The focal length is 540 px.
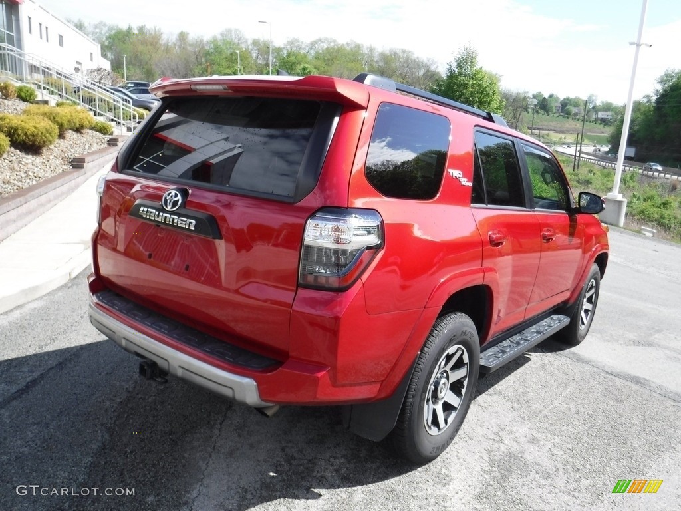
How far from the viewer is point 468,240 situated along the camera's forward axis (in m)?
2.99

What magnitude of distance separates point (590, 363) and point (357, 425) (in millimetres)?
3111

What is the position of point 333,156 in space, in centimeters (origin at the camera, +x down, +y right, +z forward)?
(-44, -3, 238)

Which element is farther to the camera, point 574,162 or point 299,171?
point 574,162

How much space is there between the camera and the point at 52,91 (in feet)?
61.4

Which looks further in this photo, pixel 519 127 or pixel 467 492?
pixel 519 127

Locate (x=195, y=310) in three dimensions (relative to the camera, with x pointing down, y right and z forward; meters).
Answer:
(0.27, -0.71, 2.65)

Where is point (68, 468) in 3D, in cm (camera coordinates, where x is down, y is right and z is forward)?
(107, -137, 272)

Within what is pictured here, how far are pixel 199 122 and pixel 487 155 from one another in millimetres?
1786

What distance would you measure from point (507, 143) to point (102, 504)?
3242mm

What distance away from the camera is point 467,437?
3414mm

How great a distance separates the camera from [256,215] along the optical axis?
7.92ft

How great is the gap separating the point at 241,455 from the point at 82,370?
1.56 metres

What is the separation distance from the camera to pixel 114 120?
1948 centimetres

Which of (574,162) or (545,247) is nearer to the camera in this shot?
(545,247)

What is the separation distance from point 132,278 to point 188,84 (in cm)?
109

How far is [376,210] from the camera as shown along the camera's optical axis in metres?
2.43

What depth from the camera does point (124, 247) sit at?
297 cm

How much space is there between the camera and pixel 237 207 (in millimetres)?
2469

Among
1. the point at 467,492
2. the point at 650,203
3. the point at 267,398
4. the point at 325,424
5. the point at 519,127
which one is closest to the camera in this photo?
the point at 267,398

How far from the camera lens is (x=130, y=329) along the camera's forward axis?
270cm

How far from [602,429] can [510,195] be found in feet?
5.59

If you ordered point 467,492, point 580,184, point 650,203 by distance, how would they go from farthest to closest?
point 580,184, point 650,203, point 467,492
